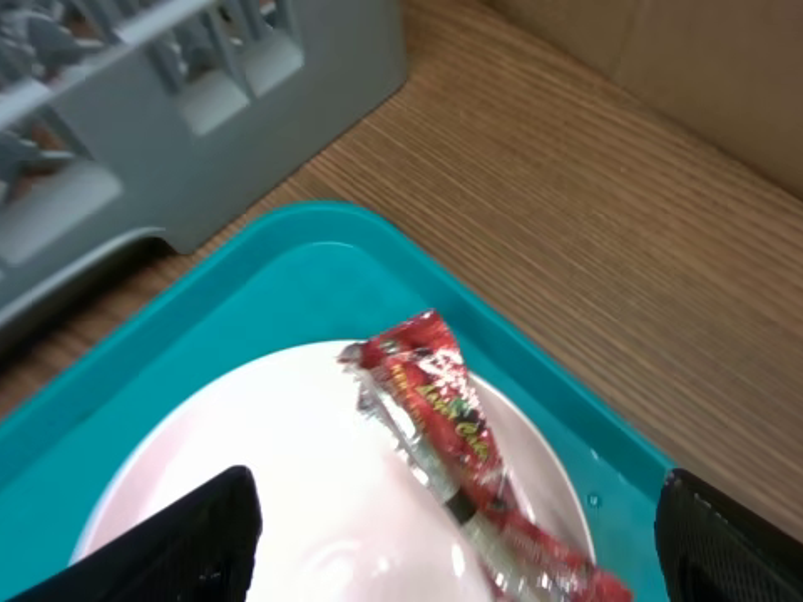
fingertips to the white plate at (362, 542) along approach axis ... 8.2cm
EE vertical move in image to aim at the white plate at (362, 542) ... down
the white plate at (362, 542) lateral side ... left
